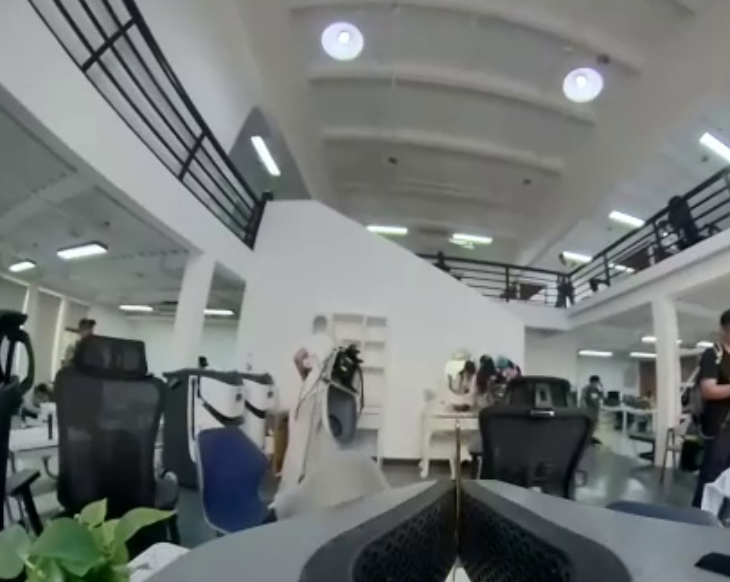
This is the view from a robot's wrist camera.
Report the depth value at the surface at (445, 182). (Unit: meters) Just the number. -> 6.07
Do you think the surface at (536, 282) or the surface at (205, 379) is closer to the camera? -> surface at (205, 379)
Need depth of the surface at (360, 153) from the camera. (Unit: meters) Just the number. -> 5.91
